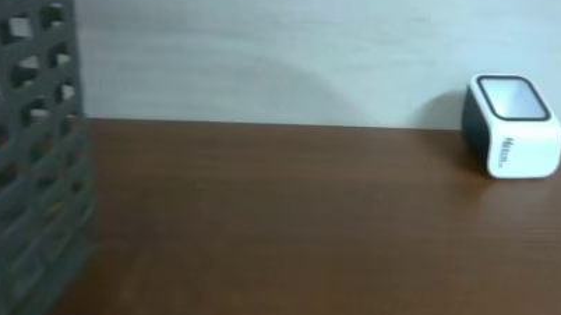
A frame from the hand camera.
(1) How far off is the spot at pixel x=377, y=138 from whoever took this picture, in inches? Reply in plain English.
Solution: Relative to the camera, the spot at pixel x=377, y=138 sits at a depth of 23.4 in.
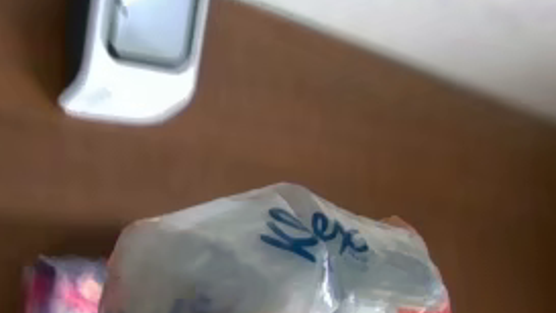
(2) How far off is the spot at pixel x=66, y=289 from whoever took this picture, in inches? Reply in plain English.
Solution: Relative to the camera, the spot at pixel x=66, y=289 sits at a depth of 15.7 in.
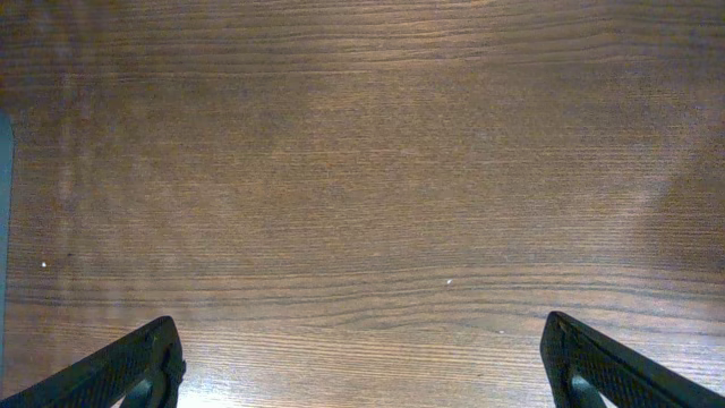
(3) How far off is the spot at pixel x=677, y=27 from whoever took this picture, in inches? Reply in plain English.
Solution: Relative to the camera, the spot at pixel x=677, y=27 sits at a depth of 8.7 in.
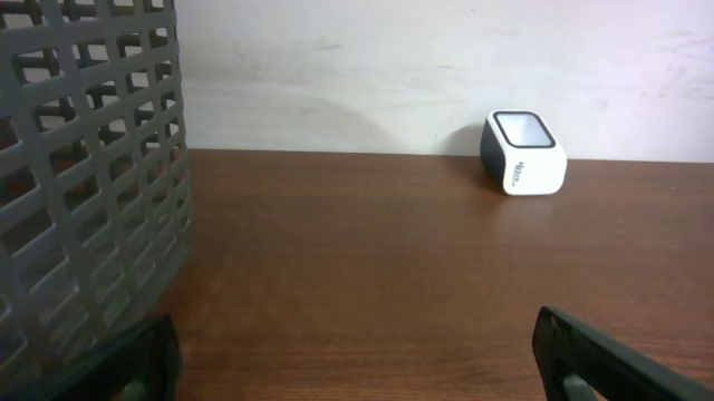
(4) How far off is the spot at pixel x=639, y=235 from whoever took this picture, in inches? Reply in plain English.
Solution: Relative to the camera, the spot at pixel x=639, y=235 sits at a depth of 17.3 in.
